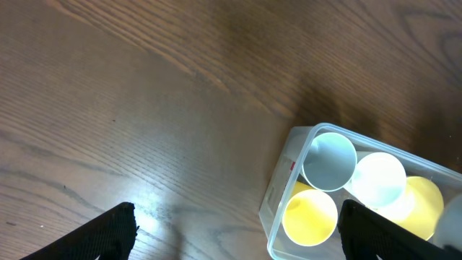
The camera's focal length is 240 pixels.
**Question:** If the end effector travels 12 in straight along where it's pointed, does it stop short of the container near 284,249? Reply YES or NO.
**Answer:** NO

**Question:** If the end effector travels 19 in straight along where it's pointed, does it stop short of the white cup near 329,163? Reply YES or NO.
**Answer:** NO

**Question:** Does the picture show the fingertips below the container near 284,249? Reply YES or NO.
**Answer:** NO

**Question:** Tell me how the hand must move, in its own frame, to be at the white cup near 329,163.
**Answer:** right by 145 mm / down by 128 mm / forward by 224 mm

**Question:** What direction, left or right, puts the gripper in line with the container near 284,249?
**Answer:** right

